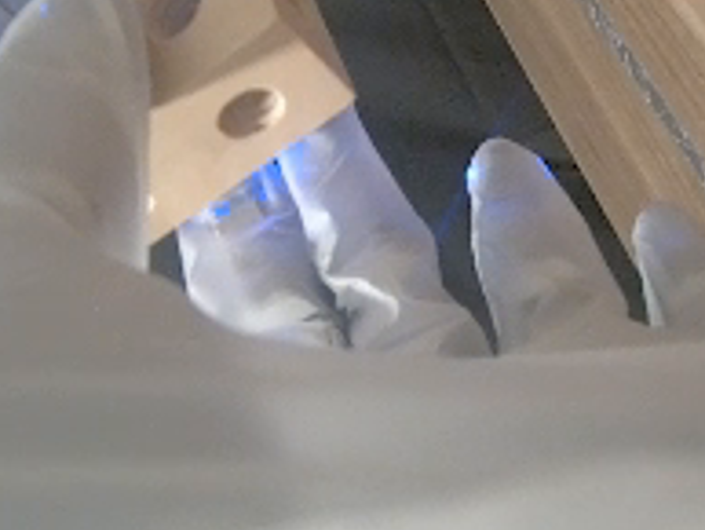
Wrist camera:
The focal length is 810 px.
Question: Estimate the real-world distance between the surface at (542, 144) and the surface at (670, 96).
(1) 333 mm (2) 524 mm
Answer: (1)

Question: What's the additional depth of the surface at (673, 162) compared with the surface at (695, 5)?
(1) 47 mm (2) 69 mm (3) 150 mm (4) 102 mm
Answer: (4)

Question: How big is the depth gap between the surface at (542, 144) and the surface at (670, 96)?
(1) 74 mm (2) 201 mm (3) 122 mm (4) 331 mm
Answer: (4)

Question: I want to know how far the surface at (695, 5) is from the surface at (673, 162).
(1) 164 mm (2) 113 mm
Answer: (2)

